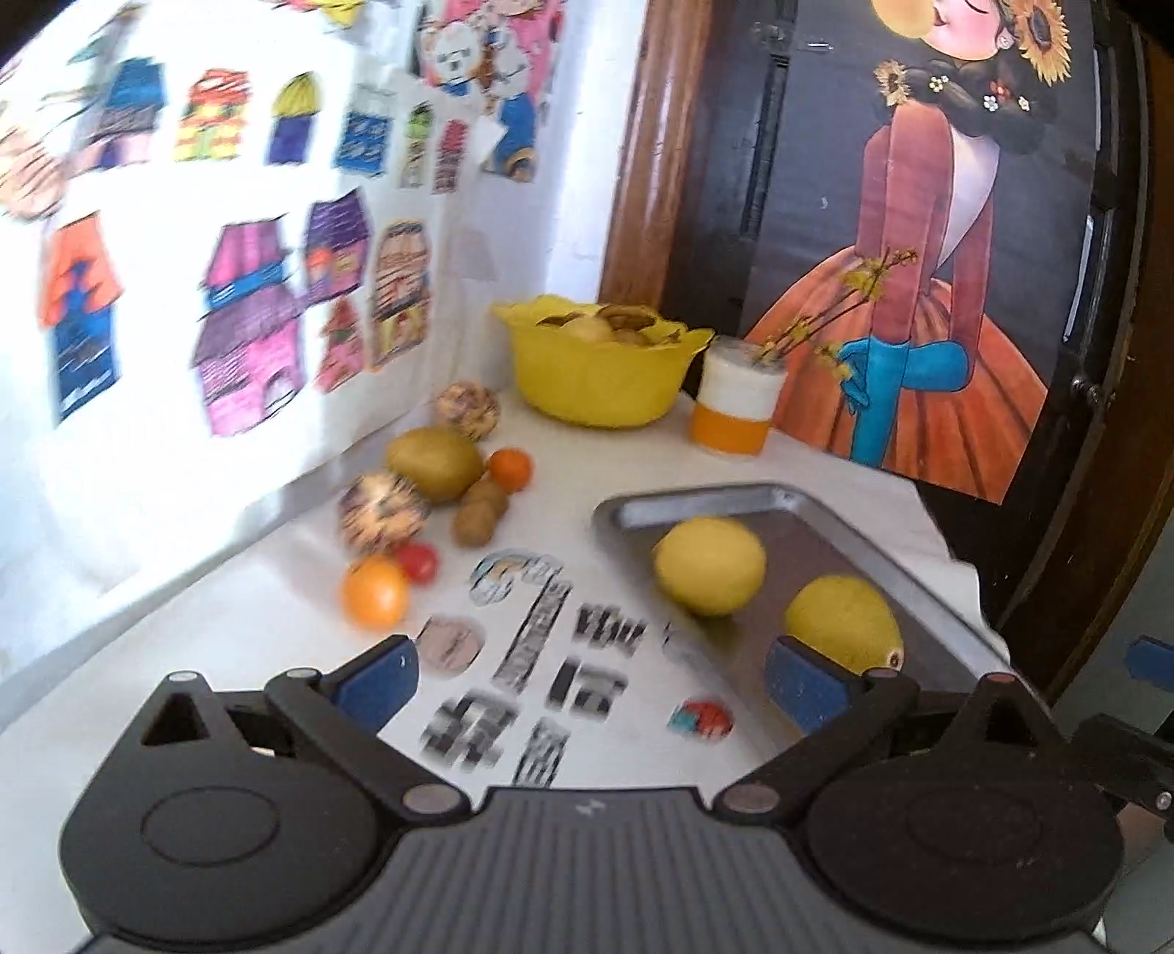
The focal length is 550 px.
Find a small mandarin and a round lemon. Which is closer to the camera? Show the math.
Small mandarin: pixel (509, 470), depth: about 39.1 cm
Round lemon: pixel (708, 566), depth: about 28.6 cm
Compare the depths: 28.6 < 39.1
Closer to the camera: round lemon
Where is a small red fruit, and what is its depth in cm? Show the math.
Position in the image: (417, 562)
Endpoints: (404, 543), (434, 580)
Apparent size = sqrt((434 - 404)^2 + (580 - 543)^2) = 48 px
Actual size: about 2.6 cm
Depth = focal length * actual size / apparent size = 550 * 2.6 / 48 = 29.8 cm
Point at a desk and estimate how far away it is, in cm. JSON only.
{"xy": [256, 632], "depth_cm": 22.1}
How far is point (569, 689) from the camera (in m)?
0.245
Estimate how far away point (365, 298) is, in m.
0.312
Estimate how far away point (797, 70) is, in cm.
59.3
